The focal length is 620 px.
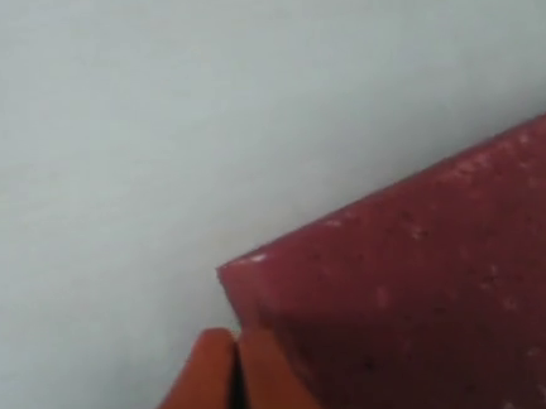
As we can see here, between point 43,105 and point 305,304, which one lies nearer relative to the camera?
point 305,304

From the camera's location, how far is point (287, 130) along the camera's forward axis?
191 mm

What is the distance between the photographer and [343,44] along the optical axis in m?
0.203

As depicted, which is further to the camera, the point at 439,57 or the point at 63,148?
the point at 439,57

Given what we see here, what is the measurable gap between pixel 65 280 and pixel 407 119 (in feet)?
0.384

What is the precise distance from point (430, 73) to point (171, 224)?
10.0 cm

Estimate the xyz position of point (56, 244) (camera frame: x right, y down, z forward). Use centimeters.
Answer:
(-5.9, 1.1, 16.5)

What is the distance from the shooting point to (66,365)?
6.32 inches

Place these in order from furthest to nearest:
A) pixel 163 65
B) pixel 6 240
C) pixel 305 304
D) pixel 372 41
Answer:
pixel 372 41, pixel 163 65, pixel 6 240, pixel 305 304

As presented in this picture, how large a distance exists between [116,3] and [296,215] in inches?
3.25

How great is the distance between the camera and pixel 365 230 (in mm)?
125

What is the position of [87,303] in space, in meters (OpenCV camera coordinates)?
(-0.050, 0.027, 0.165)

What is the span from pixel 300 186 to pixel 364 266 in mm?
68

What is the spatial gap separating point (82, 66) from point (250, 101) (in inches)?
1.98

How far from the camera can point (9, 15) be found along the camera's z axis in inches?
6.82

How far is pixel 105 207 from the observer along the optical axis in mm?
171

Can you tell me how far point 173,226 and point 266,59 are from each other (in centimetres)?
6.0

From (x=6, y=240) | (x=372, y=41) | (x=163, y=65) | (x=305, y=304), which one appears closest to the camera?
(x=305, y=304)

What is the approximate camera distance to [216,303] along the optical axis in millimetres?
175

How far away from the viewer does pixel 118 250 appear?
6.68 inches

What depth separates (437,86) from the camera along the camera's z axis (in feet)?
0.689

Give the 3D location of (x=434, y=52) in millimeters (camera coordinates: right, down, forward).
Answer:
(53, -50, 212)

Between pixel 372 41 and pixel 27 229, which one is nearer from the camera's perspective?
pixel 27 229
